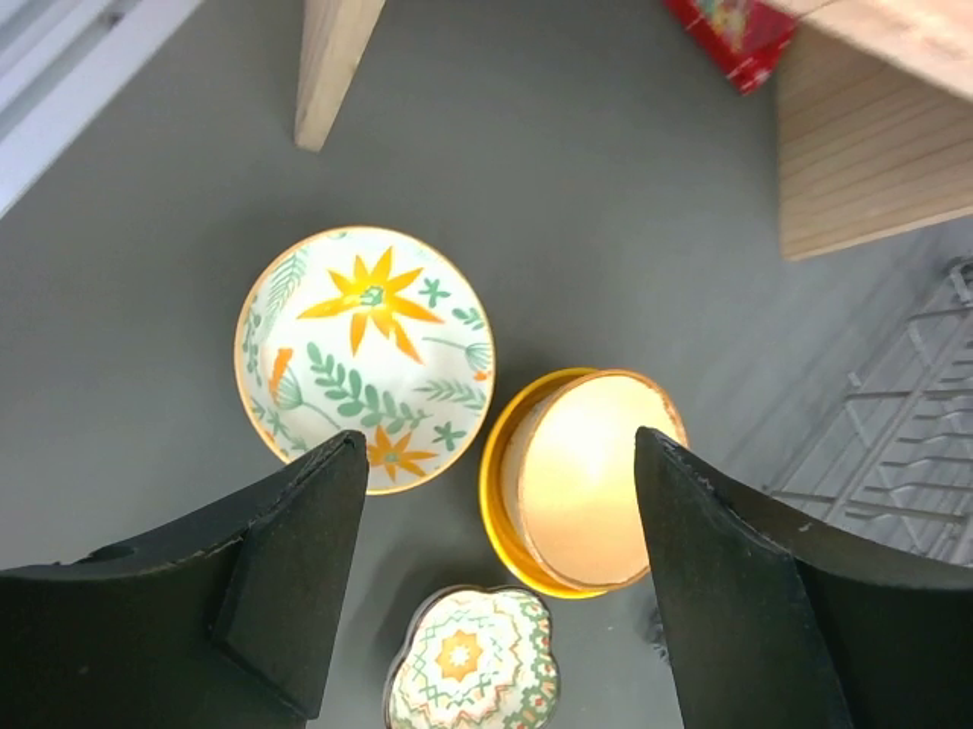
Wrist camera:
Relative to the gripper, how far over to the left or right is the scalloped cream bowl at pixel x=467, y=675, in mm?

16 millimeters left

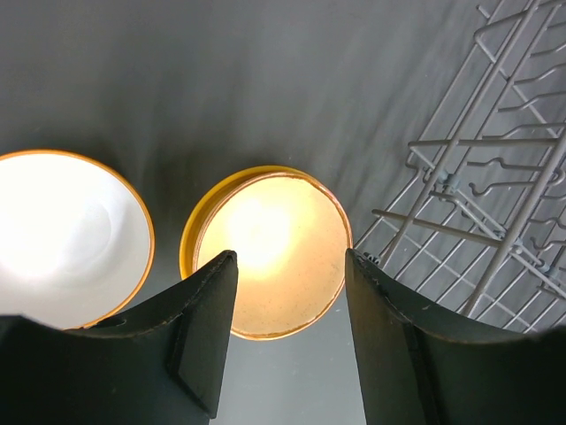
Relative to the gripper, how far over to the left or right is the orange-yellow bowl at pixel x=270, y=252, in mm?

16 millimeters left

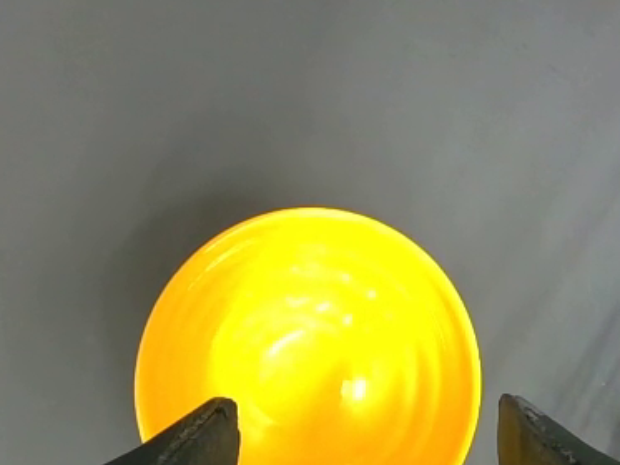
Relative to the gripper, how far over to the left or right is the orange-yellow bowl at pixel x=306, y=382, in mm?

23 millimeters left

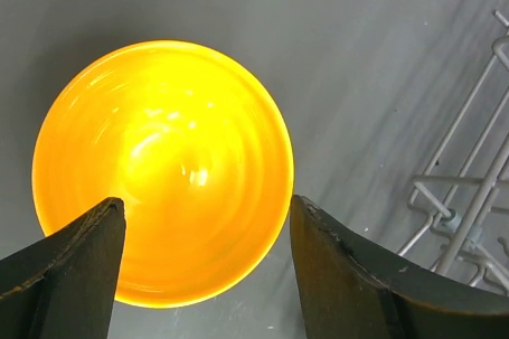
Relative to the gripper, how far over to the left or right is the orange-yellow bowl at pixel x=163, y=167, in mm?

23 millimeters left

